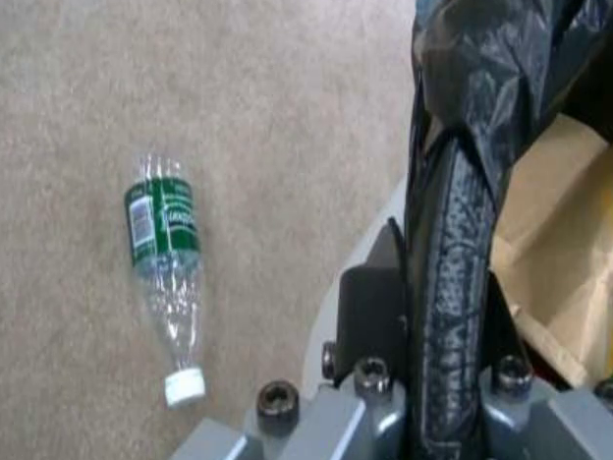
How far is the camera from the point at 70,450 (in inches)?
15.93

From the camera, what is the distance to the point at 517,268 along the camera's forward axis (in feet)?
0.498

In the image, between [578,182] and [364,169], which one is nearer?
[578,182]

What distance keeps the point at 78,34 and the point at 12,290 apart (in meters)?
0.221

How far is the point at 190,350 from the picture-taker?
438mm

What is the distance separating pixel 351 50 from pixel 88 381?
0.497 meters

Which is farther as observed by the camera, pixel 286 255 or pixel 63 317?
pixel 286 255

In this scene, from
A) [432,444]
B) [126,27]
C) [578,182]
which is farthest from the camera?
[126,27]

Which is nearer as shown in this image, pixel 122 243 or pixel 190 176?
pixel 122 243

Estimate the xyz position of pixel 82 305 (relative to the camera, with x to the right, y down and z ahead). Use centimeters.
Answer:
(-19.7, 5.1, 44.7)

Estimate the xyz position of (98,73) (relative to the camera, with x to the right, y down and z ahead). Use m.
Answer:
(-0.215, -0.122, 0.534)

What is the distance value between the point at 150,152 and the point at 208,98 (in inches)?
3.67

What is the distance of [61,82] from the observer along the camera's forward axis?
0.512 meters

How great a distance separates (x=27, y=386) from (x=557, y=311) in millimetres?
412

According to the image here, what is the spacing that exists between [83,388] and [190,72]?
0.960 feet

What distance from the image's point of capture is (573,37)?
103 millimetres

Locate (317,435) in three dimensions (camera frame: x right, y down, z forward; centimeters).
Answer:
(0.2, 2.5, 7.7)

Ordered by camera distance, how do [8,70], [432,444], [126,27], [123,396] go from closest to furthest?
[432,444]
[123,396]
[8,70]
[126,27]

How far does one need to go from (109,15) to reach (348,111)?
0.305 metres

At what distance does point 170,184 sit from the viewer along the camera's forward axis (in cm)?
45.9

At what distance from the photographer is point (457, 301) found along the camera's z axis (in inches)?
3.34

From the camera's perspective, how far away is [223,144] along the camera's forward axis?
570 millimetres

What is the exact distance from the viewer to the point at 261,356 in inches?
19.81
